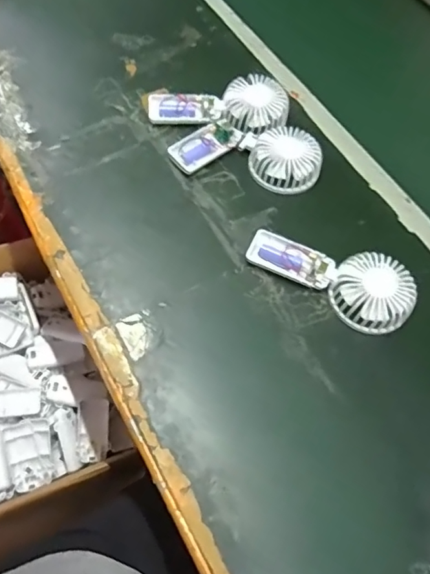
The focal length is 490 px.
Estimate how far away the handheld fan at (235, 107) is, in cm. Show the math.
Edge pixels: (147, 102), (288, 102)
True size ≈ 19.0 cm
Size in pixels = 288 − 147 = 141 px
Depth = focal length × true size / size in pixels = 490 × 19.0 / 141 = 66.0 cm
